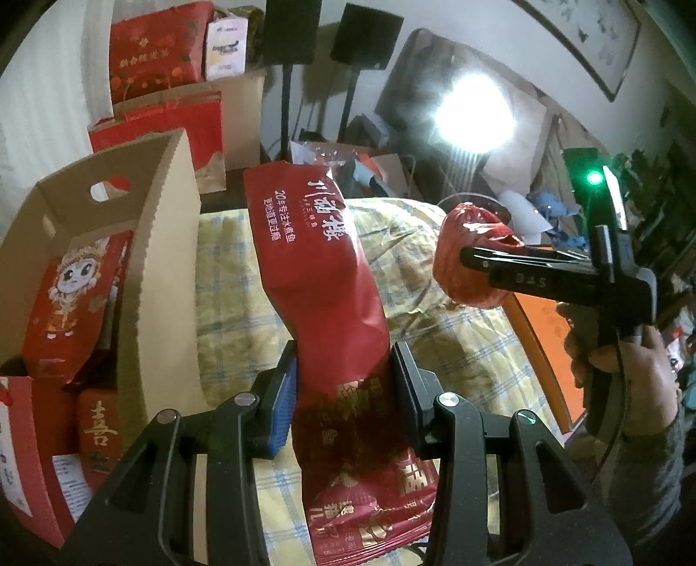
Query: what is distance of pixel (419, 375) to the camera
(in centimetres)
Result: Its depth is about 8.1 centimetres.
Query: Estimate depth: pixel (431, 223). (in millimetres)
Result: Its depth is about 345 millimetres.
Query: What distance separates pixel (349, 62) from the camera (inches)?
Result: The camera is 24.1 inches from pixel (349, 62).
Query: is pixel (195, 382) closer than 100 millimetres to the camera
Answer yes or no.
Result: no
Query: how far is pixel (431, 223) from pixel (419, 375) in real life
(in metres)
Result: Around 0.299 metres.
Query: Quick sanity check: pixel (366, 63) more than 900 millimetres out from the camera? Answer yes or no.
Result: no
